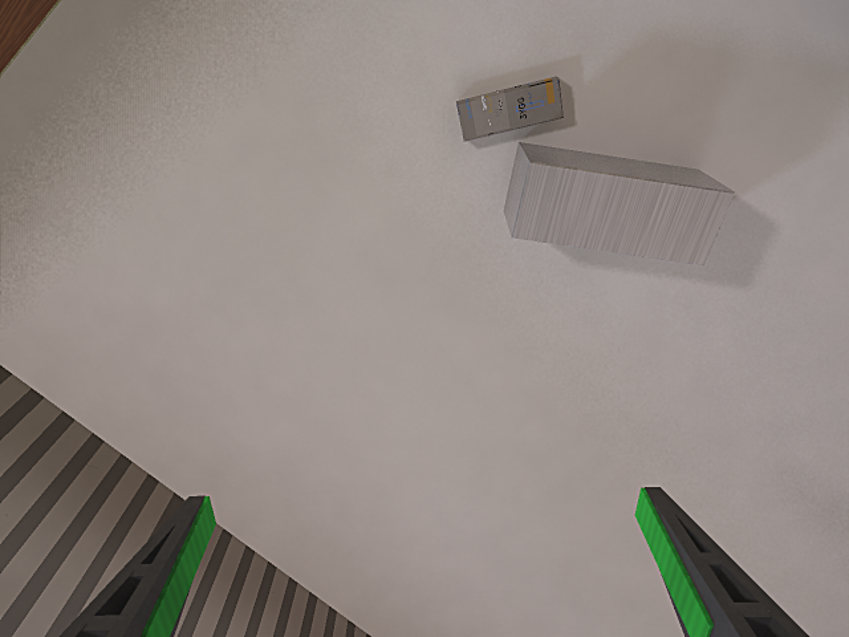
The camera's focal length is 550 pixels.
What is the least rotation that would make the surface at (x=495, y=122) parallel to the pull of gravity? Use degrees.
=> 90°.
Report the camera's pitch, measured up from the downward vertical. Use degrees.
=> 29°.
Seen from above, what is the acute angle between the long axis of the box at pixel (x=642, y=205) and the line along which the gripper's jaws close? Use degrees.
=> 9°.
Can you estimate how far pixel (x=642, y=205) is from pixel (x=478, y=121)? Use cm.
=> 10.5 centimetres.
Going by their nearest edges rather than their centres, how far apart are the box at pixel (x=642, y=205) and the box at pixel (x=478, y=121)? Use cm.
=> 0.9 centimetres.
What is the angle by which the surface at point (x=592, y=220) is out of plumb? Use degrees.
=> 90°.
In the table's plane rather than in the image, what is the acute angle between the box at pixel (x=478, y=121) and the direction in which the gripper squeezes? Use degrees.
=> 13°.
